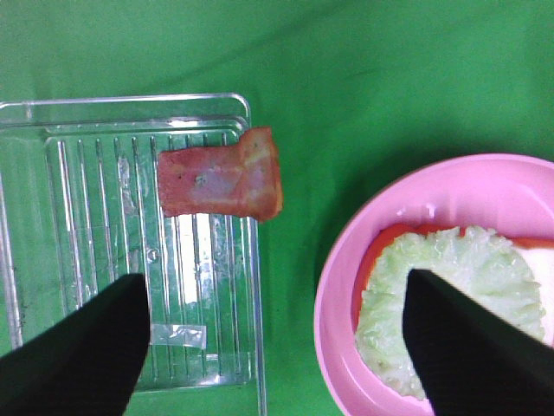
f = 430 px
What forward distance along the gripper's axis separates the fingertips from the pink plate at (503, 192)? 15.2 cm.
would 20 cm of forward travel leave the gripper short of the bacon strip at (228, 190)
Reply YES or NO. NO.
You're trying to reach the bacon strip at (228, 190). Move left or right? Left.
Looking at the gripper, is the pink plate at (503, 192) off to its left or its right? Right.
